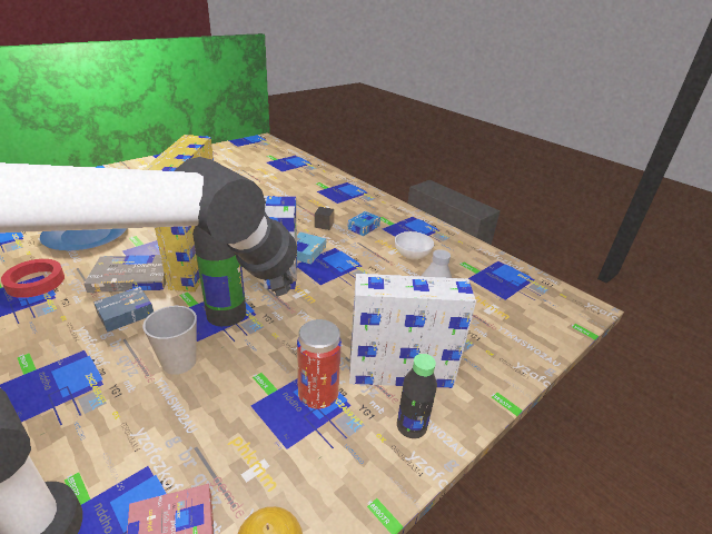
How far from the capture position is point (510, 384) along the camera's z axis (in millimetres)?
783

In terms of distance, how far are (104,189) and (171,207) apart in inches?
2.36

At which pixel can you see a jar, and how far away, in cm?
(318, 363), 65.4 cm

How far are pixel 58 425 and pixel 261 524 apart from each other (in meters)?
0.38

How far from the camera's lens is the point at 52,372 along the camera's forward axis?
0.75 metres

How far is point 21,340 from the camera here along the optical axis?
2.629 feet

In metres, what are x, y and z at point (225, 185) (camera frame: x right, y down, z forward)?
(-0.129, -0.080, 0.446)

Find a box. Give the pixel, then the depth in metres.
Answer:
[126,274], 0.941 metres

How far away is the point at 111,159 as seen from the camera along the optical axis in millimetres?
1460

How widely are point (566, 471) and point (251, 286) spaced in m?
1.39

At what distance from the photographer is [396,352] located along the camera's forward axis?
0.72 meters

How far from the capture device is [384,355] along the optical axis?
725 millimetres

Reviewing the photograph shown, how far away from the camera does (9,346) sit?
0.79m

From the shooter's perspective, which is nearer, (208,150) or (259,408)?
(259,408)

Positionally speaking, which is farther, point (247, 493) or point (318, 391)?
point (318, 391)

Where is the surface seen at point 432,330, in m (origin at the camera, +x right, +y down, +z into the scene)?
(0.117, 0.098, 0.695)

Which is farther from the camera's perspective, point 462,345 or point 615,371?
point 615,371

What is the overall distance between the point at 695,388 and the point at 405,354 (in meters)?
1.98

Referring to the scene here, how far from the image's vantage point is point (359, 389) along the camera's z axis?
2.474ft
